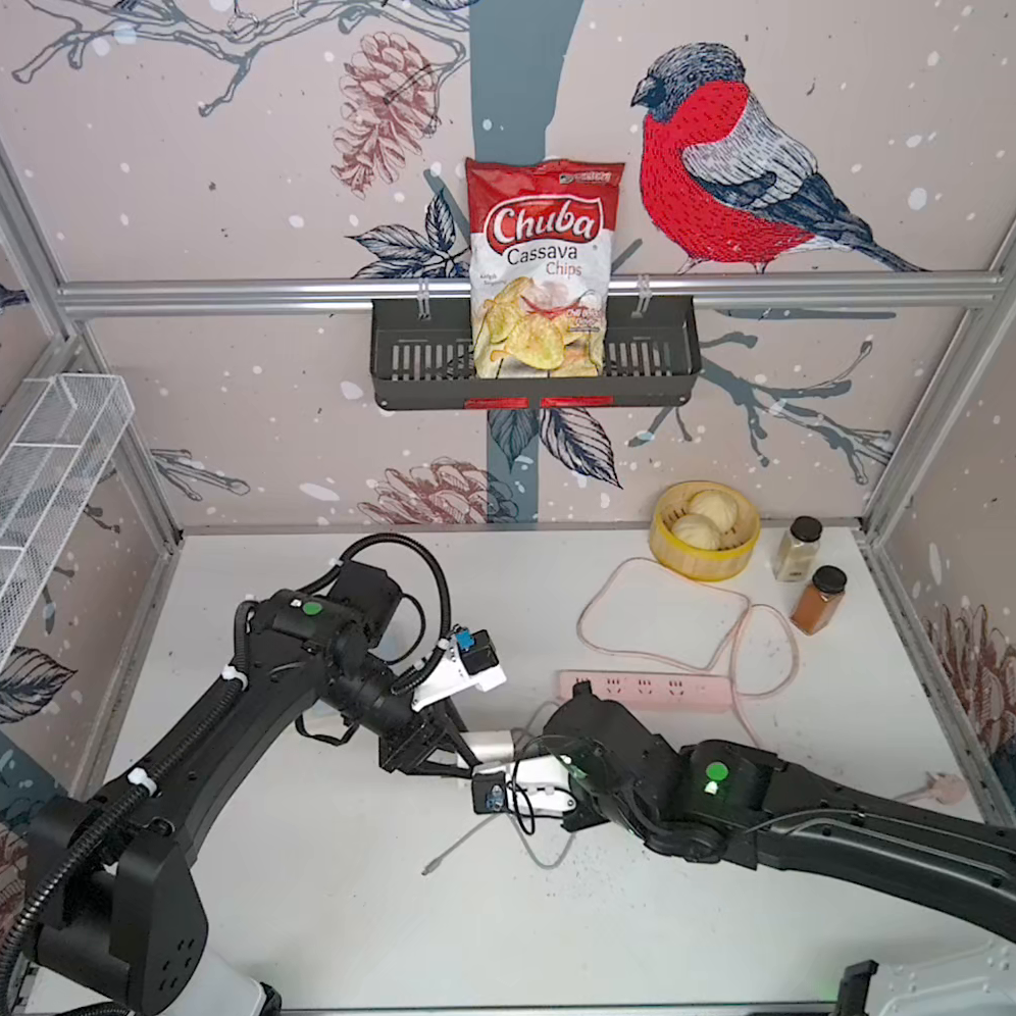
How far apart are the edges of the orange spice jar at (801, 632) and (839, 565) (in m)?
0.113
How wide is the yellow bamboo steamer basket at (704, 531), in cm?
17.9
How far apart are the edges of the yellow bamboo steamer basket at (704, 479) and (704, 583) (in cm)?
18.0
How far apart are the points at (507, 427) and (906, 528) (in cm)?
69.1
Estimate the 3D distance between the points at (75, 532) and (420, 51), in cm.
63.2
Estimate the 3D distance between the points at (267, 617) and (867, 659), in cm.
87.2
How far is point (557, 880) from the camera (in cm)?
86.8
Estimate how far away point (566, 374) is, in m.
0.890
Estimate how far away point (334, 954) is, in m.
0.836
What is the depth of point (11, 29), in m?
0.751
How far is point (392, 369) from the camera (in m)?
0.946
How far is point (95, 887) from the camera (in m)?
0.469
